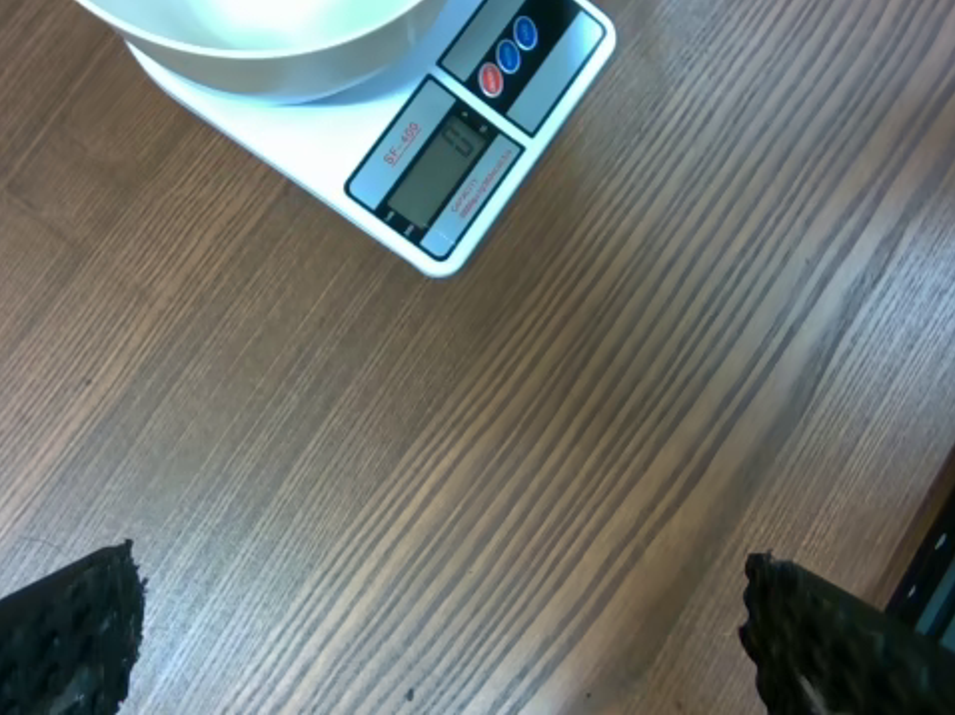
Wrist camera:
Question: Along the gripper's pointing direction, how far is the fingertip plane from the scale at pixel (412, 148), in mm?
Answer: about 228 mm

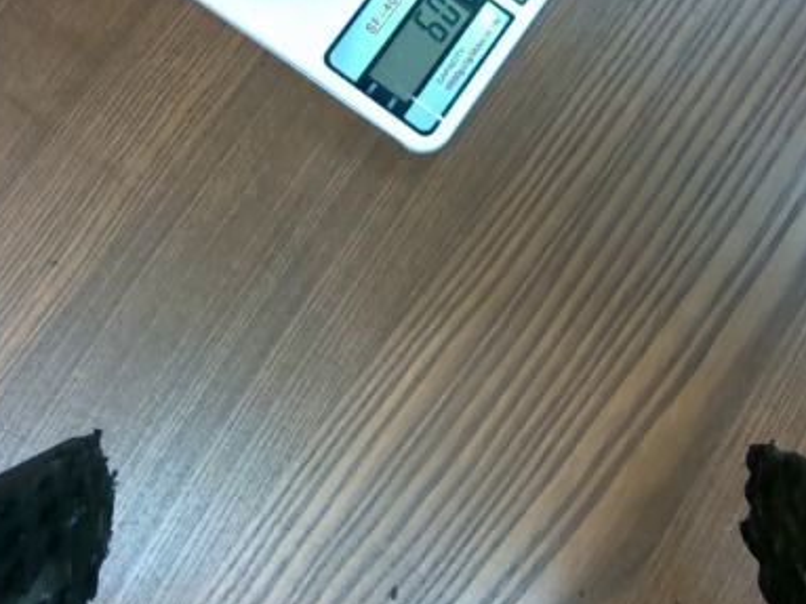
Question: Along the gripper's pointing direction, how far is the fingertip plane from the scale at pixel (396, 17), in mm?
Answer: about 227 mm

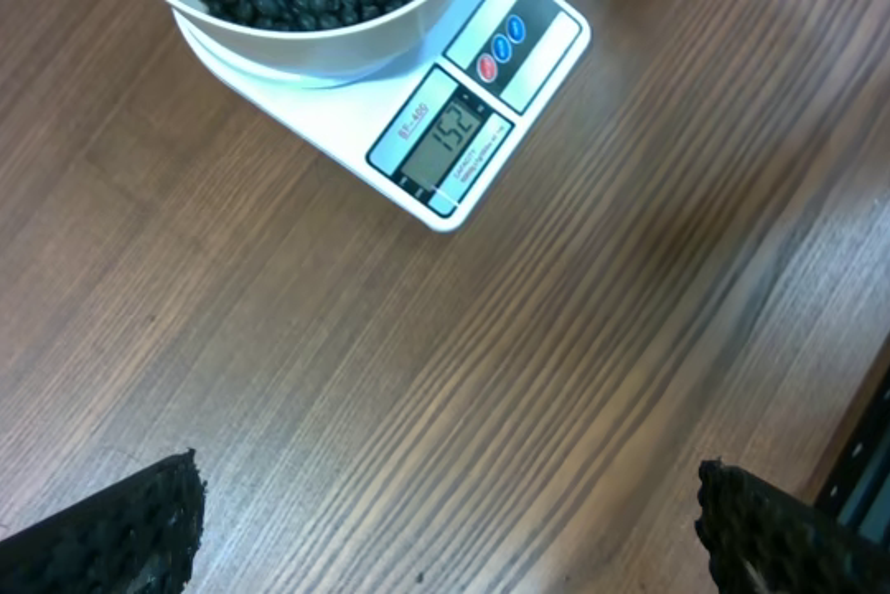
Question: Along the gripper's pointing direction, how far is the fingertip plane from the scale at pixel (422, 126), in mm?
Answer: about 226 mm

